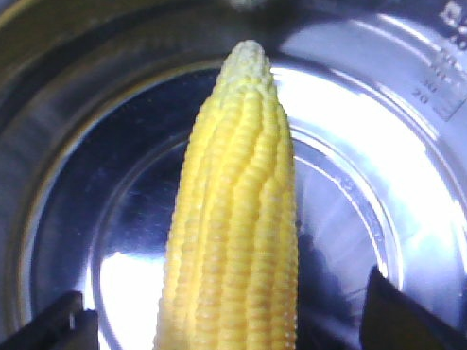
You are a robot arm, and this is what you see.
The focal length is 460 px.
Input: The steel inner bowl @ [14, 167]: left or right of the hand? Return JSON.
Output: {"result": "left"}
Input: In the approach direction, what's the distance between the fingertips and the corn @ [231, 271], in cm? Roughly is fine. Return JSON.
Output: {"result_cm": 4}
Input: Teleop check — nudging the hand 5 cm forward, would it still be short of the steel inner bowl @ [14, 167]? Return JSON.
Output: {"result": true}
